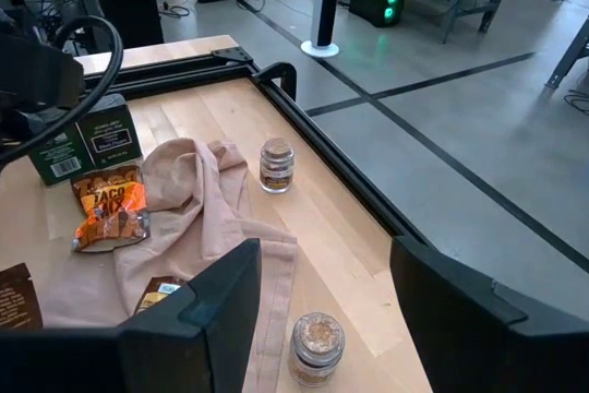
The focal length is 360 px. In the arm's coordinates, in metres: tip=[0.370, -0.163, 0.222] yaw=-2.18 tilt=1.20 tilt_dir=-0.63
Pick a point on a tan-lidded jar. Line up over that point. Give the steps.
Tan-lidded jar: pixel (276, 165)
Where the gripper would land: below the picture
Error right in the picture ≈ -0.020 m
Error up in the picture ≈ 0.265 m
Picture right, in the arm's axes = (cos(yaw), sin(yaw)) = (cos(-2.18), sin(-2.18)) = (-0.572, -0.820)
Picture up, in the arm's axes = (-sin(yaw), cos(yaw)) = (0.820, -0.572)
Move = error right × picture right + error up × picture up = -0.020 × (-0.572, -0.820) + 0.265 × (0.820, -0.572) = (0.229, -0.135) m
Goal = tip + move = (0.370, -0.163) + (0.229, -0.135) = (0.599, -0.298) m
Length of the move = √(0.229² + (-0.135)²) = 0.266 m
Lined up to begin with (within 0.02 m)? 0.266 ≥ 0.02, so no
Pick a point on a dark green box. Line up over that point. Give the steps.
Dark green box: pixel (84, 142)
Where the gripper would land: below the picture
Error right in the picture ≈ -0.249 m
Error up in the picture ≈ 0.284 m
Picture right, in the arm's axes = (cos(yaw), sin(yaw)) = (cos(-2.18), sin(-2.18)) = (-0.572, -0.820)
Picture up, in the arm's axes = (-sin(yaw), cos(yaw)) = (0.820, -0.572)
Move = error right × picture right + error up × picture up = -0.249 × (-0.572, -0.820) + 0.284 × (0.820, -0.572) = (0.375, 0.042) m
Goal = tip + move = (0.370, -0.163) + (0.375, 0.042) = (0.745, -0.121) m
Length of the move = √(0.375² + 0.042²) = 0.377 m
Lined up to begin with (within 0.02 m)? 0.377 ≥ 0.02, so no
